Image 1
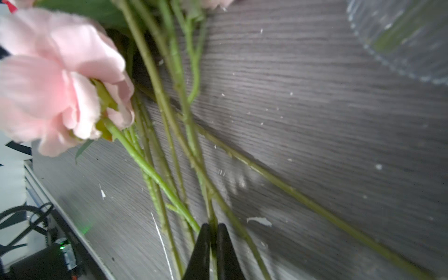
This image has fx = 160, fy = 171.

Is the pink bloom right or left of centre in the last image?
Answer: left
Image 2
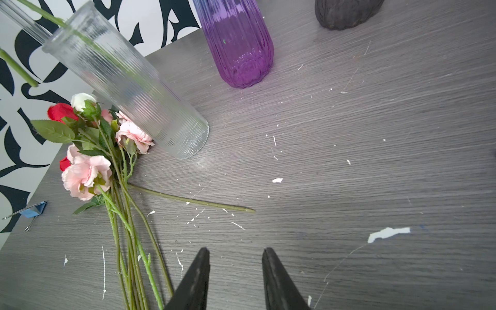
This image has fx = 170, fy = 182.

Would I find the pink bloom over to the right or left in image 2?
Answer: left
